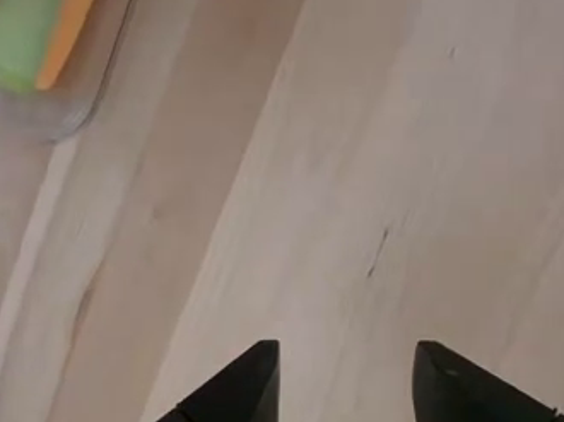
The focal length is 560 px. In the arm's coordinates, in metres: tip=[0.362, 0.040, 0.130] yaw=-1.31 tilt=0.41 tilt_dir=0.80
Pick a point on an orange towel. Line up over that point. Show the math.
Orange towel: pixel (67, 24)
Where the gripper would land: (390, 318)
Gap right in the picture ≈ -0.136 m
Gap up in the picture ≈ 0.129 m
Picture right, in the arm's axes = (cos(yaw), sin(yaw)) = (cos(-1.31), sin(-1.31)) = (0.258, -0.966)
Picture up, in the arm's axes = (-sin(yaw), cos(yaw)) = (0.966, 0.258)
Move = gap right · picture right + gap up · picture up = -0.136 · (0.258, -0.966) + 0.129 · (0.966, 0.258) = (0.090, 0.165) m
New position = tip + move = (0.362, 0.040) + (0.090, 0.165) = (0.452, 0.205) m
Length of the move = √(0.090² + 0.165²) = 0.188 m
Lined up before the move (within 0.02 m)? 0.188 ≥ 0.02, so no
